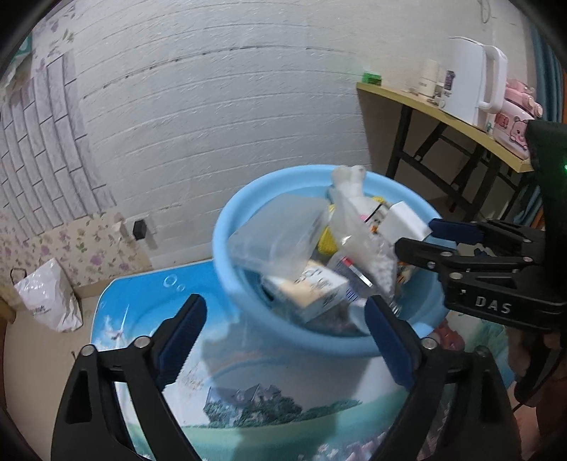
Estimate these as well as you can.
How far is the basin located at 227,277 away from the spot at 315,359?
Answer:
About 127 millimetres.
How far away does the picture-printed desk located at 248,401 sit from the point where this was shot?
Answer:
About 164 millimetres.
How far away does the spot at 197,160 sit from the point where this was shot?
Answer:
About 611 millimetres.
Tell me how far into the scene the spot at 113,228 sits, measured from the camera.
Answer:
About 630 millimetres.
